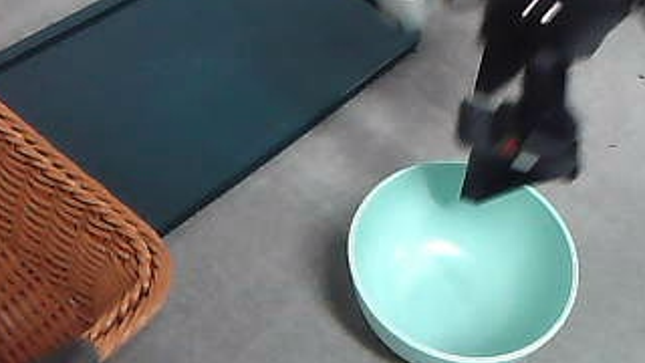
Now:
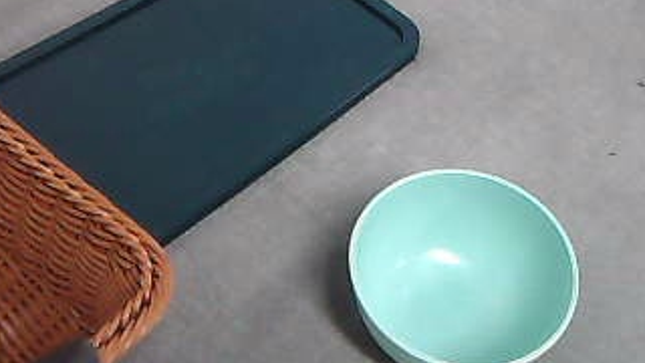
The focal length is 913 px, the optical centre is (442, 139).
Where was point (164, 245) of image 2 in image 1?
[163, 235]
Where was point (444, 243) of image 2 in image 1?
[443, 234]
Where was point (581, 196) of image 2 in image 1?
[581, 188]
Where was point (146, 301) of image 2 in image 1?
[144, 292]
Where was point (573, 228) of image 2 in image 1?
[572, 220]
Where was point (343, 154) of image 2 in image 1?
[343, 145]
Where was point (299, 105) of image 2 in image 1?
[298, 96]
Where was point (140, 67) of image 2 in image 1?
[139, 57]
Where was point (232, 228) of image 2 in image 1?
[231, 219]
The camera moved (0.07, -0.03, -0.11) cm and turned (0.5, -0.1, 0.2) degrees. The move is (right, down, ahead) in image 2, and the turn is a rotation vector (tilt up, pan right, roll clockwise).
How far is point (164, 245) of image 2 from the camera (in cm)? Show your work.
Same point in image 1: (163, 235)
Lens distortion: small
Without the rotation = (163, 235) rotated by (-0.5, 0.1, -0.2) degrees = (165, 244)
Shift in x = 165 - 164 = 1 px, too small to triangulate
Estimated depth: about 50.6 cm
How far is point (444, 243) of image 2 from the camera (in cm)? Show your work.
Same point in image 1: (443, 234)
Lens distortion: small
Without the rotation = (443, 234) rotated by (-0.5, 0.1, -0.2) degrees = (445, 242)
Shift in x = 445 - 444 = 1 px, too small to triangulate
Estimated depth: about 52.7 cm
